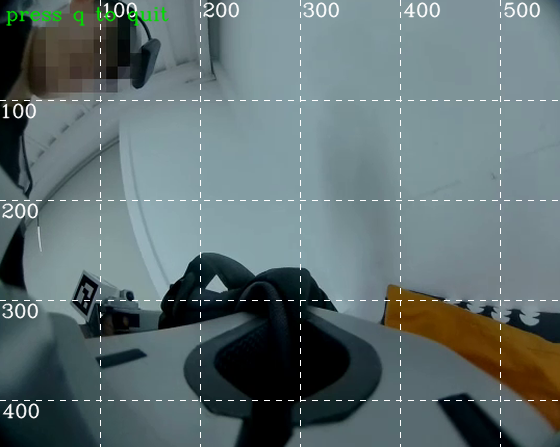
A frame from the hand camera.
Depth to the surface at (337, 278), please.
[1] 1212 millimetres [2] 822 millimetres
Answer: [2] 822 millimetres
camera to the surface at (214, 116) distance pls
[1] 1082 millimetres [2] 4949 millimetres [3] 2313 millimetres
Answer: [1] 1082 millimetres
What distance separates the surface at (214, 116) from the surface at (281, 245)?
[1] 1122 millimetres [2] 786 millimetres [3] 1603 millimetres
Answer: [1] 1122 millimetres
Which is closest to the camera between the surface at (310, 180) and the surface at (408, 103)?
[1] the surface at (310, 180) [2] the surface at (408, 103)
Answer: [2] the surface at (408, 103)
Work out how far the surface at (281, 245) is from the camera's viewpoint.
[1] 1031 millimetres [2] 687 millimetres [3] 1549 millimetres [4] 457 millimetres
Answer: [1] 1031 millimetres
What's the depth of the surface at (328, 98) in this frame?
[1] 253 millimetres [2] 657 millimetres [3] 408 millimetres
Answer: [3] 408 millimetres
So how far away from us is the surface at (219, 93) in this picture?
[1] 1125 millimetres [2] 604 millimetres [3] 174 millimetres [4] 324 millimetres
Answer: [1] 1125 millimetres
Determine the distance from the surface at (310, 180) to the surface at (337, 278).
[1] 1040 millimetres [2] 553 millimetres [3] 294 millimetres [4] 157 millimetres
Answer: [2] 553 millimetres
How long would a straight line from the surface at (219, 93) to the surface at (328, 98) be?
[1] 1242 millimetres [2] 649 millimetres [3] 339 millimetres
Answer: [1] 1242 millimetres
